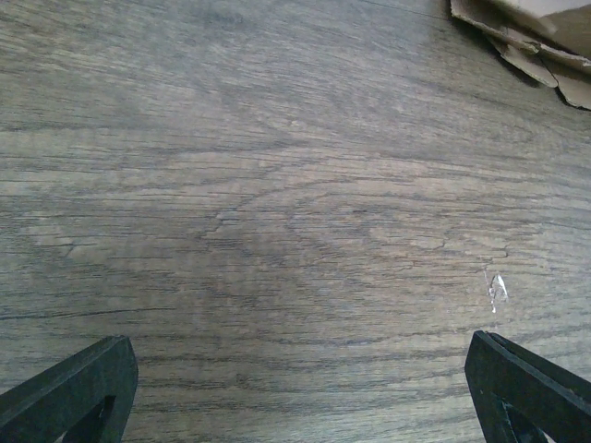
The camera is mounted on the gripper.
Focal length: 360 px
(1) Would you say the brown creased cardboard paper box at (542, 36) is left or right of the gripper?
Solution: right
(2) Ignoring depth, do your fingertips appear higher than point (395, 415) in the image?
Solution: yes
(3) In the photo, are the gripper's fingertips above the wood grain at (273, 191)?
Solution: no
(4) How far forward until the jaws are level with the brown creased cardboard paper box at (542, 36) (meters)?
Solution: 0.269 m
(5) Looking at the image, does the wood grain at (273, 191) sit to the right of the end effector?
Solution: no
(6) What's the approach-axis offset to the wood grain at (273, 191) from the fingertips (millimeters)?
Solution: 102 mm
